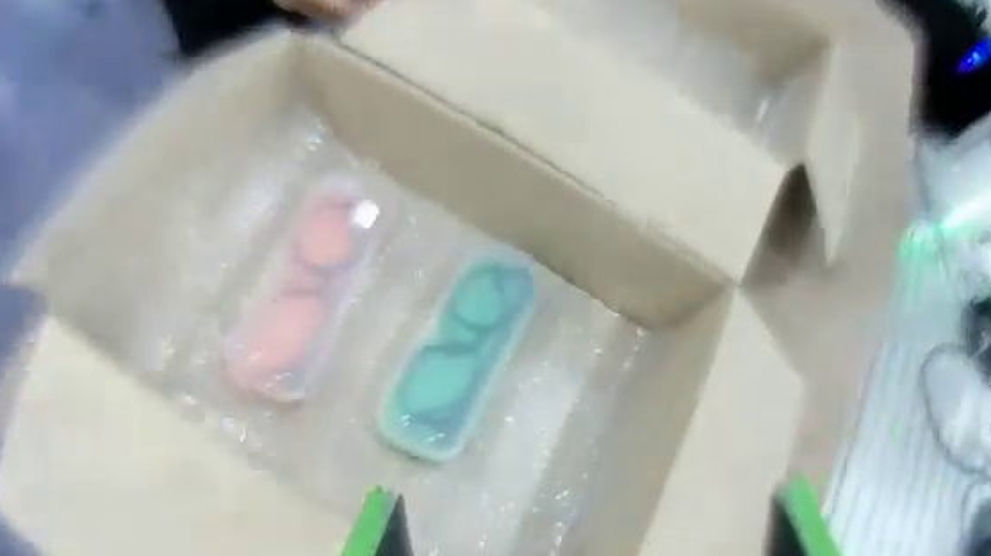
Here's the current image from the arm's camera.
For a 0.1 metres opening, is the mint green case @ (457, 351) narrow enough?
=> Yes
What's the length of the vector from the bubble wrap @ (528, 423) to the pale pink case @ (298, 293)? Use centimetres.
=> Approx. 18.8 centimetres
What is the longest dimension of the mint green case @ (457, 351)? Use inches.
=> Approx. 6.1 inches
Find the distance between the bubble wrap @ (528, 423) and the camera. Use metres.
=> Approx. 0.455 metres
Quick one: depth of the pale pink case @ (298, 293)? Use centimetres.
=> Approx. 43.0 centimetres
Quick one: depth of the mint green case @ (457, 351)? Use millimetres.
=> Approx. 430 millimetres
